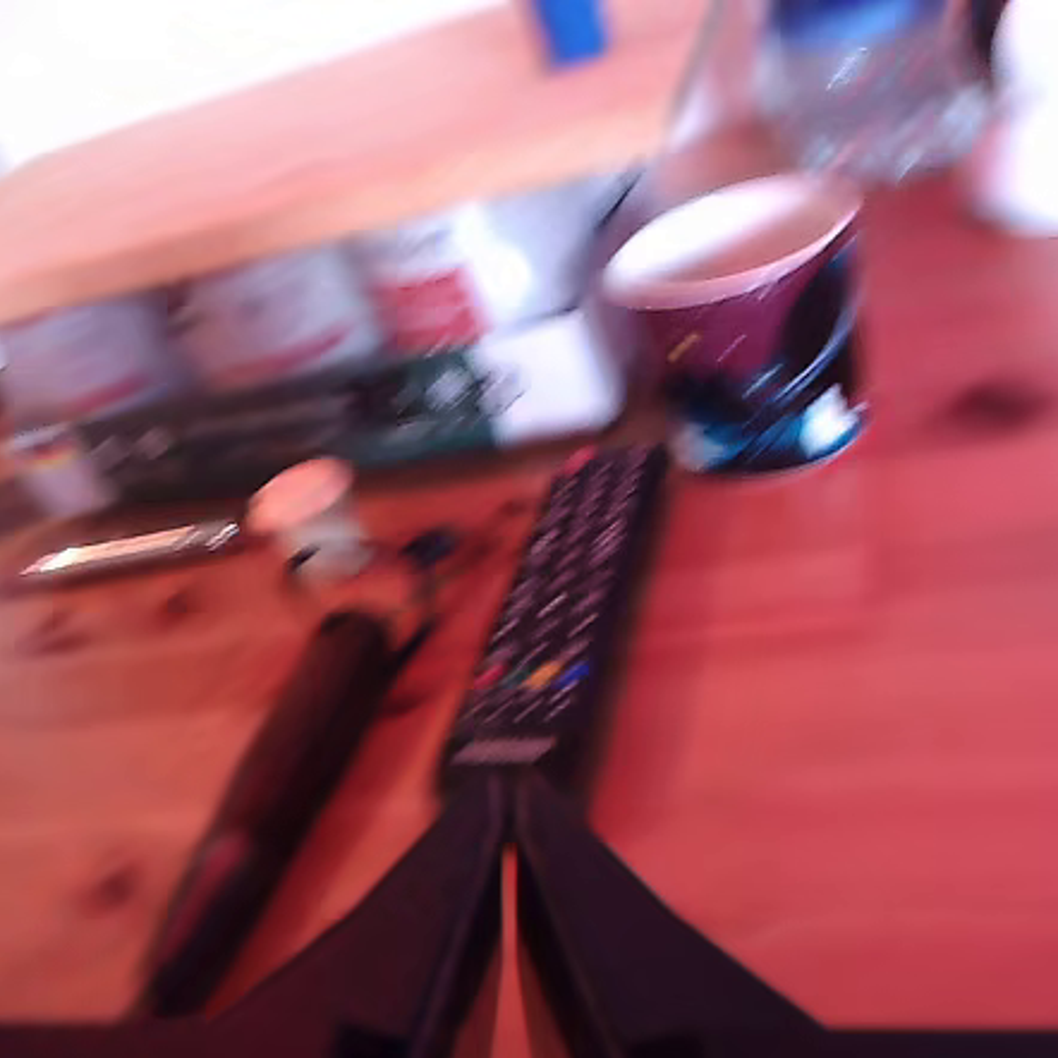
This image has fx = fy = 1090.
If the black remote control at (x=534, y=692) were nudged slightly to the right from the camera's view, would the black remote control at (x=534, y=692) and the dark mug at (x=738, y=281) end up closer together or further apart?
closer together
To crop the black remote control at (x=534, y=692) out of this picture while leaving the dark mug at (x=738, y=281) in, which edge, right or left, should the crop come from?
left
